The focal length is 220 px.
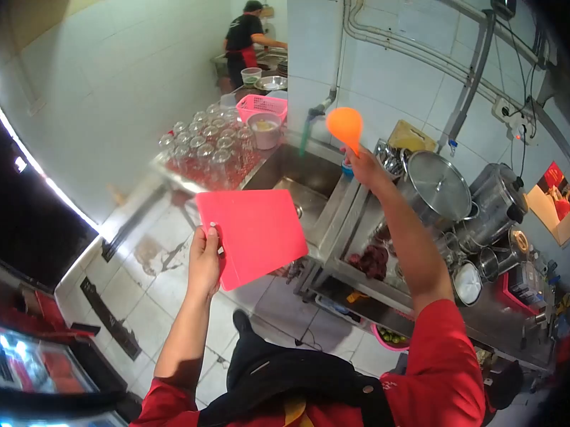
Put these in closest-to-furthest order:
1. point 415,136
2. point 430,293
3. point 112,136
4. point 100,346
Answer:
1. point 430,293
2. point 415,136
3. point 100,346
4. point 112,136

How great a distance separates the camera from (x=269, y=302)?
1484 mm

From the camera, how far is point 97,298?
1300mm

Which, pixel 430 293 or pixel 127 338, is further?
pixel 127 338

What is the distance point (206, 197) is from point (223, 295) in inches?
53.40

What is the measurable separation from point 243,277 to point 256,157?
2.407 feet

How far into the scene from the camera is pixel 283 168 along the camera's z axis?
4.169 feet

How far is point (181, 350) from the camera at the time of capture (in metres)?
0.313

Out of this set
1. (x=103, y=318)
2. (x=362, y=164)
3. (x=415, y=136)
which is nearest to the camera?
(x=362, y=164)

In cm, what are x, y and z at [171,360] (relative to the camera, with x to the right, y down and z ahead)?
(-20.4, 27.6, 29.8)

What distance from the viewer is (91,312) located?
1227mm

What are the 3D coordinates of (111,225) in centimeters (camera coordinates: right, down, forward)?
(-178.4, 12.1, 175.0)

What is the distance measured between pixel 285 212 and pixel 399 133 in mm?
615

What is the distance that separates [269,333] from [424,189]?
49.45 inches

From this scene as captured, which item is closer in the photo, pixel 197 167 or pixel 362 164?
pixel 362 164

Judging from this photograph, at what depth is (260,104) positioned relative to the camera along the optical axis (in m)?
1.231

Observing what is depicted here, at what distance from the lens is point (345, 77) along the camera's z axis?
2.476 ft

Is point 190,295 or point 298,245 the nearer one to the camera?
point 190,295

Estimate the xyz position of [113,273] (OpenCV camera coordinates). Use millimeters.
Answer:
(-1535, 554, 1480)

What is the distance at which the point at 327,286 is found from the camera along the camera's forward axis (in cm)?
103.8

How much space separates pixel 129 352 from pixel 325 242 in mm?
1691

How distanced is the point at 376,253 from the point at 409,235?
0.400 m

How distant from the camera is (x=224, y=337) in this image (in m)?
1.279
